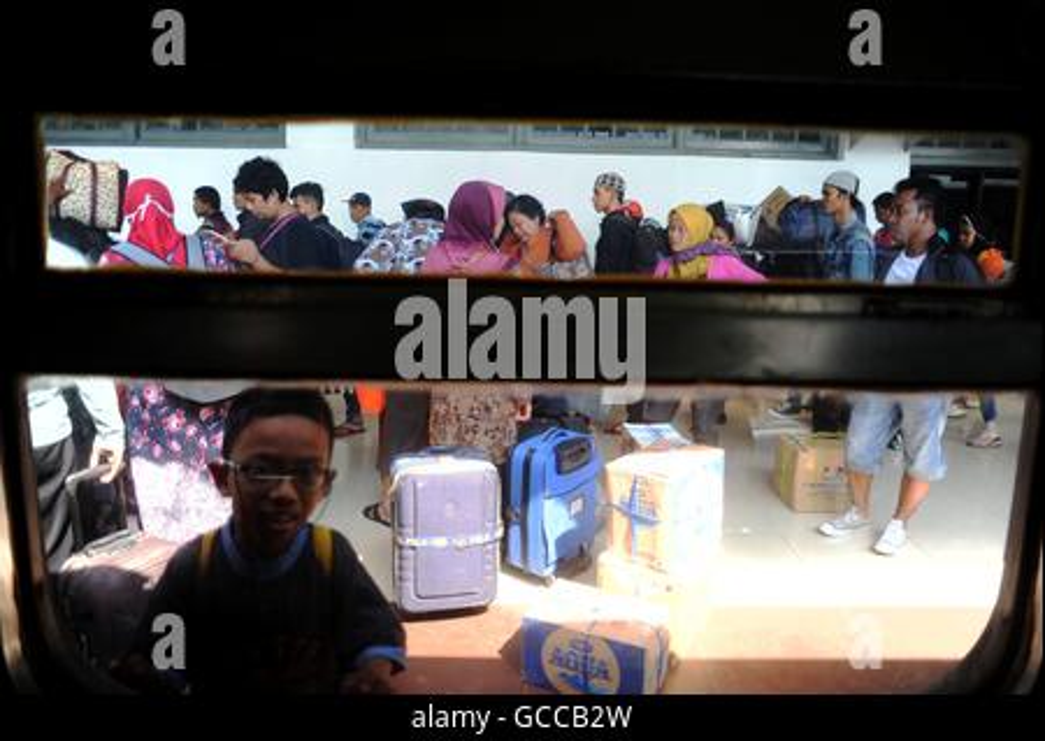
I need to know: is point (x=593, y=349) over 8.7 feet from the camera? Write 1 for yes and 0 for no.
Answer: 0
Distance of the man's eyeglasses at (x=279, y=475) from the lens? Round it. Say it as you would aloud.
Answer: five feet
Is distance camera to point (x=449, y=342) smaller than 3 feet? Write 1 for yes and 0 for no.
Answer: 0
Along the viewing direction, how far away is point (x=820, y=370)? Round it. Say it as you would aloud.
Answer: five feet
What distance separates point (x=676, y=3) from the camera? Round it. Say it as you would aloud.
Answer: five feet
